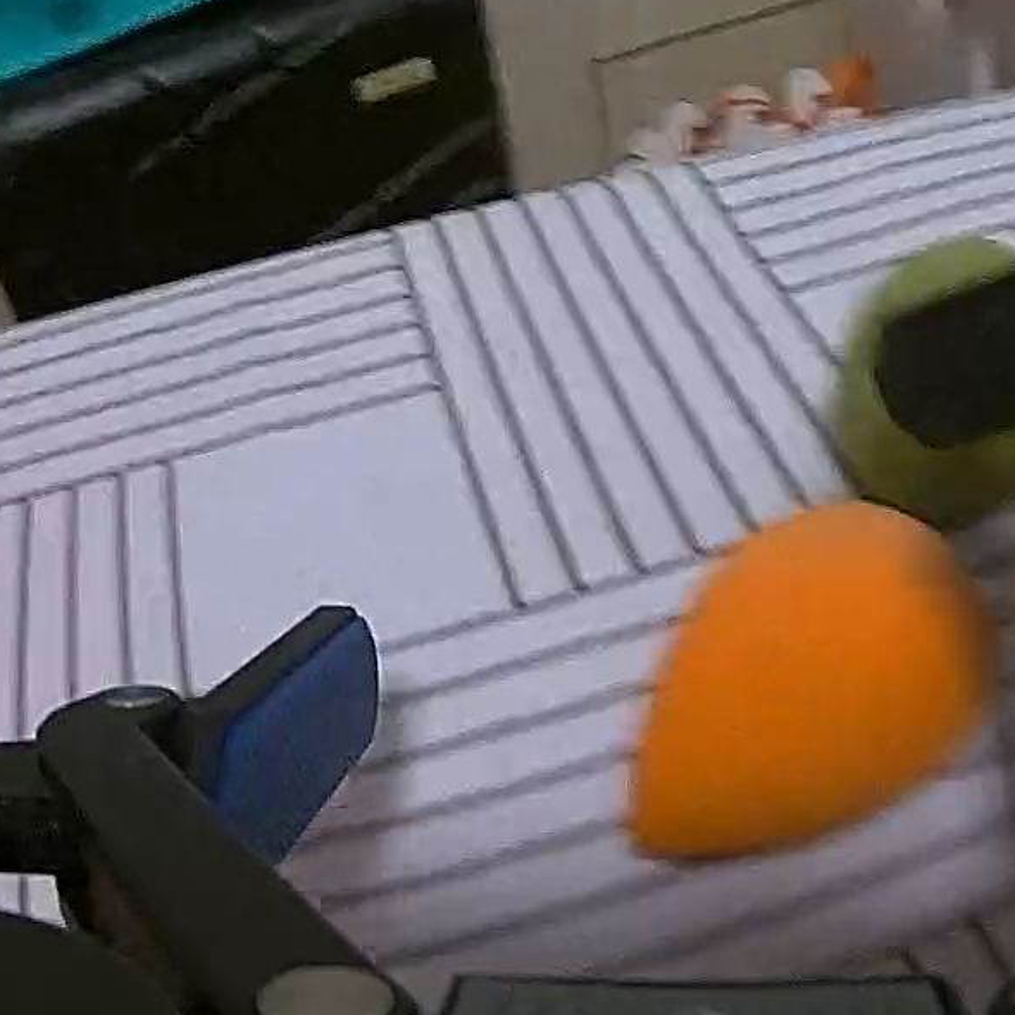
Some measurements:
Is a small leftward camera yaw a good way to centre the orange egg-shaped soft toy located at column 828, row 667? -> no
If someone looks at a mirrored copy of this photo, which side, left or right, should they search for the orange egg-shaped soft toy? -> left
